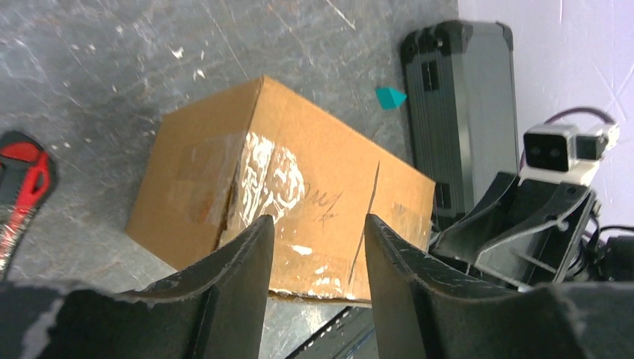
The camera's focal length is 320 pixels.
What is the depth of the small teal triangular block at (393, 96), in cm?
49.1
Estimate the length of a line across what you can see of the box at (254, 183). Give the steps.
True span ≈ 24.2 cm
Edges: (153, 150), (426, 240)
Apparent span = √((426 - 153)² + (240 - 150)²) = 287 px
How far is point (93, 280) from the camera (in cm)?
25.2
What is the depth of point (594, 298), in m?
0.032
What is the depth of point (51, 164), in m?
0.224
